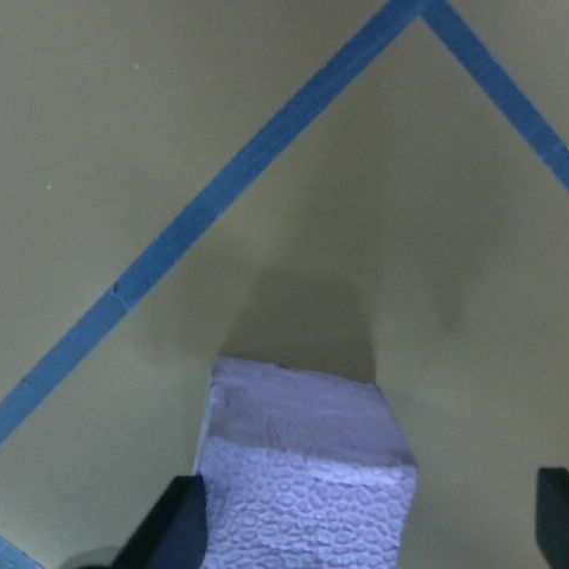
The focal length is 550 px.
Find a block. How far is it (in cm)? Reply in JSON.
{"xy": [307, 465], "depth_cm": 13.7}
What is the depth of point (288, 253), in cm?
18.8
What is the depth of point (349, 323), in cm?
19.5
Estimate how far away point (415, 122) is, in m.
0.19
